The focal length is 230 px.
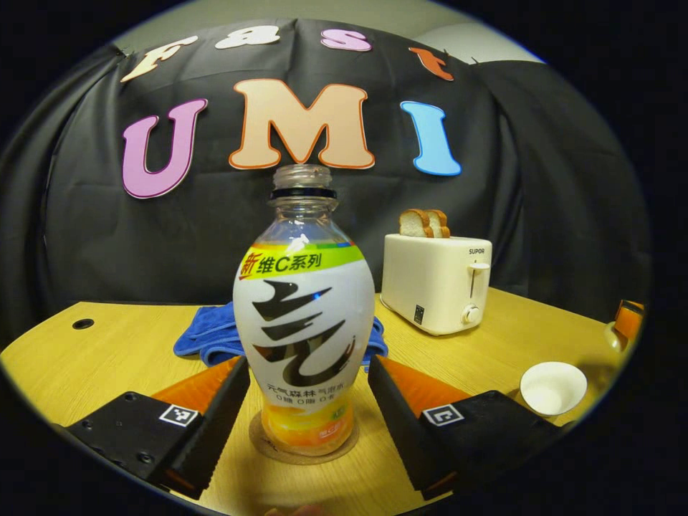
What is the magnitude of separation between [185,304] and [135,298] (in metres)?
0.189

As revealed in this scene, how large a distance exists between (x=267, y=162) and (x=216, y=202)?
0.179m

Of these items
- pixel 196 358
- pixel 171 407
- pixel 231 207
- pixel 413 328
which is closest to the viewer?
pixel 171 407

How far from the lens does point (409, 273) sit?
14.91 inches

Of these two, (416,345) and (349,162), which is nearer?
(416,345)

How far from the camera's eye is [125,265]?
45.3 cm

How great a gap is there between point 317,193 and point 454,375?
27.1cm

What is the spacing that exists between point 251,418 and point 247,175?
575 mm

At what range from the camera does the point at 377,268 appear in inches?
25.64

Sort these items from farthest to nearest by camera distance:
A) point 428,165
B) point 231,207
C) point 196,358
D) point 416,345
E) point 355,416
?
1. point 428,165
2. point 231,207
3. point 416,345
4. point 196,358
5. point 355,416

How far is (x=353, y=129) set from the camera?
0.561 m

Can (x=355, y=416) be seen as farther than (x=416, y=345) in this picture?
No

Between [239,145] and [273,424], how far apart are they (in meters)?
0.642

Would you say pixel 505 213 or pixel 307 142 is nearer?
pixel 307 142

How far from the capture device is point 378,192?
0.618m

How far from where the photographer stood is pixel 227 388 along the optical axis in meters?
0.089

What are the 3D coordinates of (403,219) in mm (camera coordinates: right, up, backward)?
(120, 87, -447)

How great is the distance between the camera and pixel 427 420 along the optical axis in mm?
65

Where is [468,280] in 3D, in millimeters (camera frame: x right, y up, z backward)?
(197, -39, -323)

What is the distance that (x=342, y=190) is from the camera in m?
0.594

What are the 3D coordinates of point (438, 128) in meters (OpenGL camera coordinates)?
(0.345, 0.499, -0.625)

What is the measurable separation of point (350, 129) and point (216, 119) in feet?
1.255

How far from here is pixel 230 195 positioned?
0.516 meters
